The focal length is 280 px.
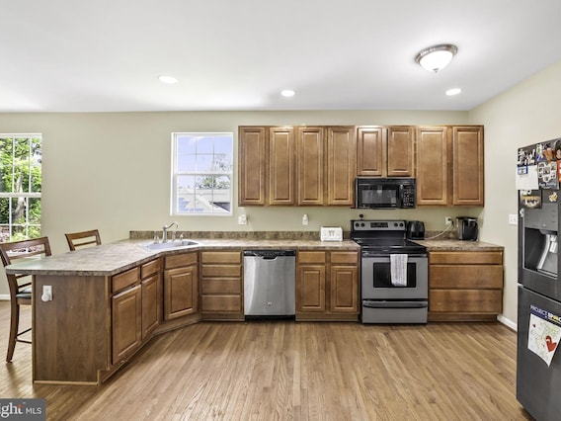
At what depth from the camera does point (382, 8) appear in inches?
70.3

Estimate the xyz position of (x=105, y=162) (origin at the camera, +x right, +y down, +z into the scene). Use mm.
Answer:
(-2431, -667, 4026)

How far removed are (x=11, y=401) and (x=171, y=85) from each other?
295 cm

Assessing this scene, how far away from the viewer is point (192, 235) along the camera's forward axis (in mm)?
3923

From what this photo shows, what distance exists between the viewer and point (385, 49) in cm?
226

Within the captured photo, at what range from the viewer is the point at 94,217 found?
4.05 meters

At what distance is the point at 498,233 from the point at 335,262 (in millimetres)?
1949

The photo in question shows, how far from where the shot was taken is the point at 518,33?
1991 mm

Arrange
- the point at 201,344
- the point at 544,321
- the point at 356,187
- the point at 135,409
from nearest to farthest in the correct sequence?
the point at 544,321 < the point at 135,409 < the point at 201,344 < the point at 356,187

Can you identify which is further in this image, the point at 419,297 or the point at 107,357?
the point at 419,297

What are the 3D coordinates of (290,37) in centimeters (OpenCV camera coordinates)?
(8, -132, 213)

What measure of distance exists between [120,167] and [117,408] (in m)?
3.05

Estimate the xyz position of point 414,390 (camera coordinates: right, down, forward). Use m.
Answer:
(0.98, 1.32, 2.01)

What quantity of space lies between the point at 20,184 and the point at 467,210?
627cm

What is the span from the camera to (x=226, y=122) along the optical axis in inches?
155

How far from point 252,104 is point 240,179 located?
0.98m

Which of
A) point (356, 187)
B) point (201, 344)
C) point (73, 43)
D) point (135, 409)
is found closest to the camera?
point (135, 409)

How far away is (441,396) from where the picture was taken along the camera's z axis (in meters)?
1.94

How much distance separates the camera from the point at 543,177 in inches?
62.3

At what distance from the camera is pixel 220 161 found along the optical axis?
401 cm

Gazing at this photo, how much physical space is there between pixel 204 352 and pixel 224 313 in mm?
677

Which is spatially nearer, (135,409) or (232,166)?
(135,409)

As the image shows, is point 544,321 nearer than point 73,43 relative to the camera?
Yes
